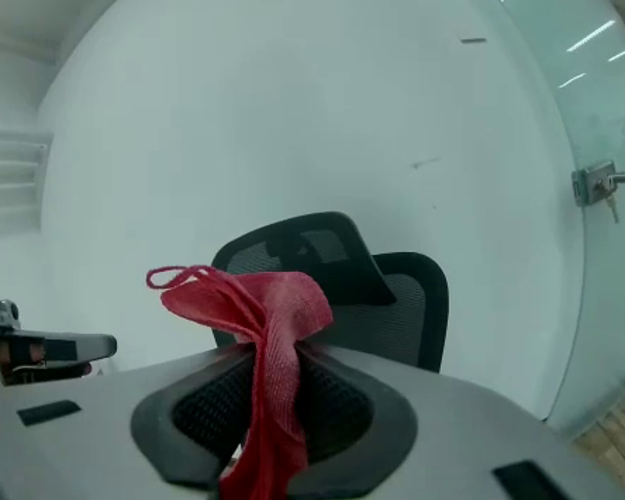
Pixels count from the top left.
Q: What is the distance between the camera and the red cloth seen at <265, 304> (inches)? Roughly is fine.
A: 4 inches
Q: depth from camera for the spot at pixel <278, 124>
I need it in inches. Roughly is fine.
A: 19 inches
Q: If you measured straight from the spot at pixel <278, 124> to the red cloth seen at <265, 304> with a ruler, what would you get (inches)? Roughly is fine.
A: 20 inches
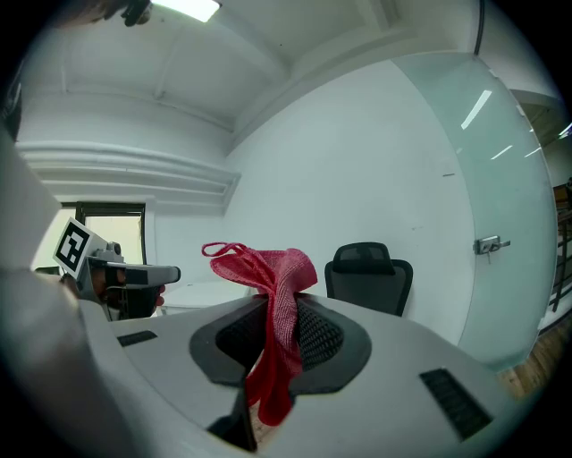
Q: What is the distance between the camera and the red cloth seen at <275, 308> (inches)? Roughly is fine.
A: 3 inches
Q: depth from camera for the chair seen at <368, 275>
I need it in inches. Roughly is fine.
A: 27 inches
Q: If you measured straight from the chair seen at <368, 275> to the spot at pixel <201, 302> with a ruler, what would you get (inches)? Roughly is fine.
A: 45 inches
